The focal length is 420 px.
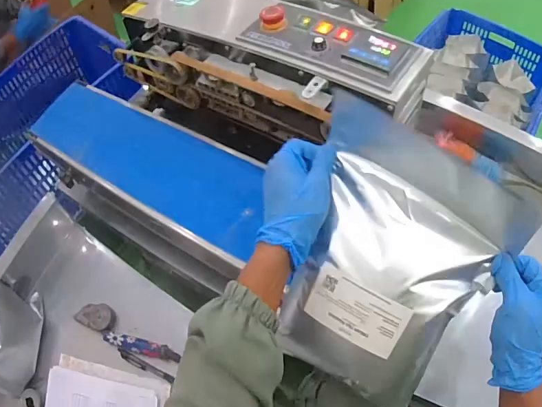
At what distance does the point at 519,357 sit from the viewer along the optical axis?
0.315 metres

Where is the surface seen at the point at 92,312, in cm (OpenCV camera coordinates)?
(-31.7, 17.3, 66.8)

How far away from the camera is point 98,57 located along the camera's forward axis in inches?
41.53

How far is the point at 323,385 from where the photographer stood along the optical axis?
0.688m

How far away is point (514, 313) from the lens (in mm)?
322

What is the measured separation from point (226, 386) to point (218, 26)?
0.517m

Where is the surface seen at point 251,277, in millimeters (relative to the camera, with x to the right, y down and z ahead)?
(-18, 66, 383)

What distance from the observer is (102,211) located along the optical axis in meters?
0.788

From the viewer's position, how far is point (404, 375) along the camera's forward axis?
39.1cm

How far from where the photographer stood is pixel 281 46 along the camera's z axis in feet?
1.865

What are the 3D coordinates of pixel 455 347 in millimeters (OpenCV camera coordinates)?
(278, 222, 578)

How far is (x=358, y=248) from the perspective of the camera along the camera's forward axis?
0.392 m

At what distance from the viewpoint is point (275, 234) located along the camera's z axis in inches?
15.25

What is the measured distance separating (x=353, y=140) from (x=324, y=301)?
16.2 cm
